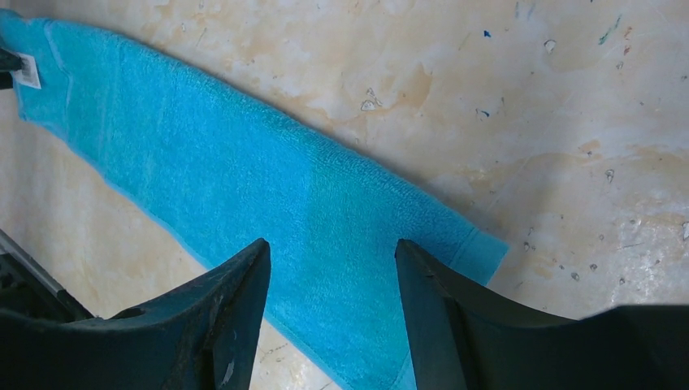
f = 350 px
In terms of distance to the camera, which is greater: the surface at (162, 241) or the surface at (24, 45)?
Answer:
The surface at (24, 45).
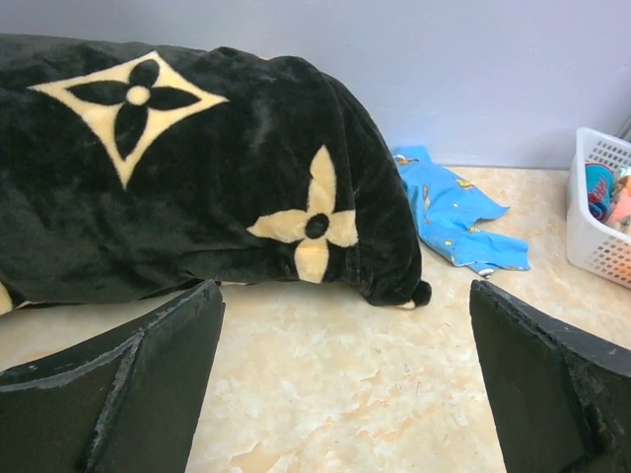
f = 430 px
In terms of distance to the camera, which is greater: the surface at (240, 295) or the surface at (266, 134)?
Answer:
The surface at (240, 295).
